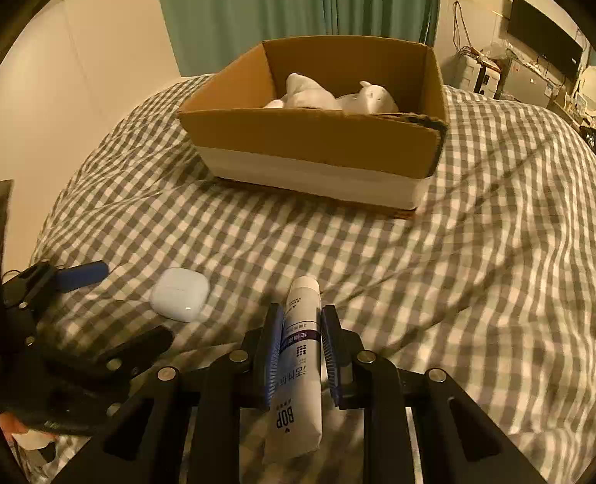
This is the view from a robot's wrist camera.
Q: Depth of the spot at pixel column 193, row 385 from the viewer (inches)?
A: 2.4in.
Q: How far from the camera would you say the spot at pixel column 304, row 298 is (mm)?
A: 119mm.
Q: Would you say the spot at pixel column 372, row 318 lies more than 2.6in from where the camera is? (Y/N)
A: Y.
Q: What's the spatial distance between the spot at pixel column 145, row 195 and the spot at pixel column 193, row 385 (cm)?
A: 23.1cm.
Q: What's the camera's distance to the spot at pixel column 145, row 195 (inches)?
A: 8.7in.
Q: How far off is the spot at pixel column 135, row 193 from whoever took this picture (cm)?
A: 23.1cm.
